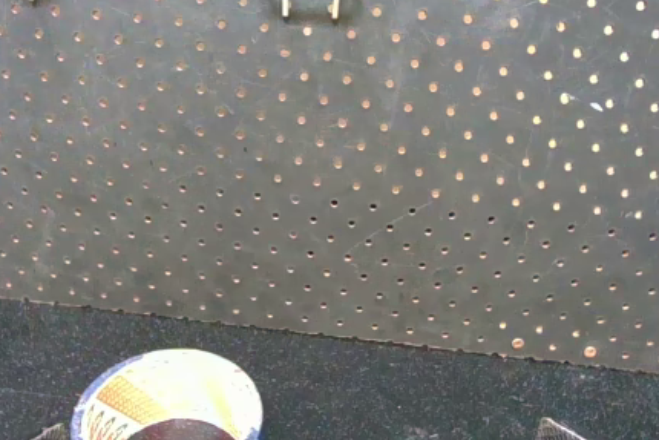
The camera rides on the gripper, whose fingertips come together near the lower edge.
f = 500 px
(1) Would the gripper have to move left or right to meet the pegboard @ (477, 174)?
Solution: That's right.
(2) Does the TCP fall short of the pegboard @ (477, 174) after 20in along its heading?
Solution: no
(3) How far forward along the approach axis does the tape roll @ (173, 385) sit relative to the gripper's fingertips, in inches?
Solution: Close to 5.7in.
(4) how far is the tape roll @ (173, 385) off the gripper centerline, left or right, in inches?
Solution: 3.0in to the left or so.
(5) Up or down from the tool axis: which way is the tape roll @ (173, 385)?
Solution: It's down.
